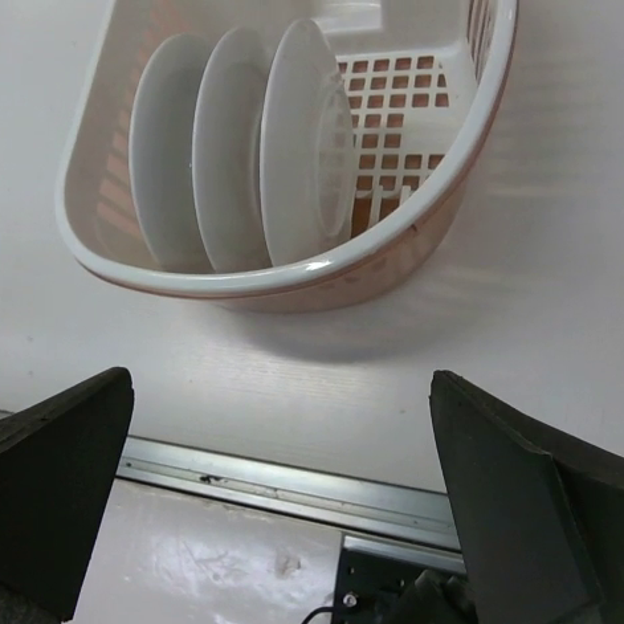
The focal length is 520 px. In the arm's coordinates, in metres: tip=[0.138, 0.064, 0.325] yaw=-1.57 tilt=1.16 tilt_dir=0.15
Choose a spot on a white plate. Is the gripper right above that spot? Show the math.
White plate: at (309, 159)
Where the gripper would land: (417, 430)
Offset right in the picture ≈ -0.038 m
Offset up in the picture ≈ 0.163 m
Picture right, in the arm's axes = (cos(yaw), sin(yaw)) = (cos(-1.57), sin(-1.57)) = (0.001, -1.000)
Picture up, in the arm's axes = (-sin(yaw), cos(yaw)) = (1.000, 0.001)
Move = offset right · picture right + offset up · picture up = -0.038 · (0.001, -1.000) + 0.163 · (1.000, 0.001) = (0.163, 0.038) m
New position = tip + move = (0.138, 0.064) + (0.163, 0.038) = (0.301, 0.102) m
Distance to move = √(0.163² + 0.038²) = 0.167 m
Lined up (within 0.02 m)? 0.167 ≥ 0.02, so no
